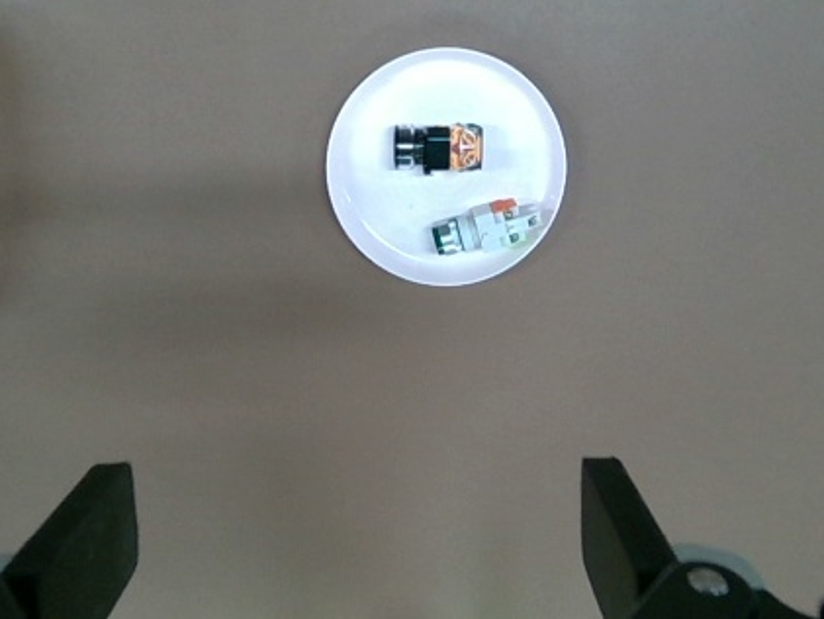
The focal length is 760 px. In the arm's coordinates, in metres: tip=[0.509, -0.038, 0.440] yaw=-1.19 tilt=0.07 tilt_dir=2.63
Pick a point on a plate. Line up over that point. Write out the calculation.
Plate: pixel (388, 206)
Going straight down, the gripper lands at: (417, 186)
Offset right in the picture ≈ -0.023 m
Offset up in the picture ≈ -0.015 m
Picture right, in the arm's axes = (cos(yaw), sin(yaw)) = (cos(-1.19), sin(-1.19)) = (0.372, -0.928)
Picture up, in the arm's axes = (-sin(yaw), cos(yaw)) = (0.928, 0.372)
Move = offset right × picture right + offset up × picture up = -0.023 × (0.372, -0.928) + (-0.015) × (0.928, 0.372) = (-0.022, 0.016) m
Target = tip + move = (0.509, -0.038) + (-0.022, 0.016) = (0.487, -0.022) m
Distance to move = √((-0.022)² + 0.016²) = 0.027 m
Lined up already (within 0.02 m)? 0.027 ≥ 0.02, so no
